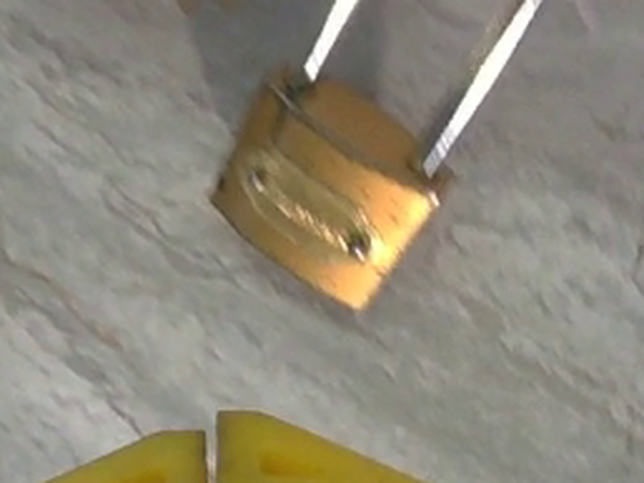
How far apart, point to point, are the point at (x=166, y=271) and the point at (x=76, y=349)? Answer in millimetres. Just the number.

22

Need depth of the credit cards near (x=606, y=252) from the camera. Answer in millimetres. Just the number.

no credit cards in view

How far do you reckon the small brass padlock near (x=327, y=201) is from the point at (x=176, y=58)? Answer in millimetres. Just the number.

42

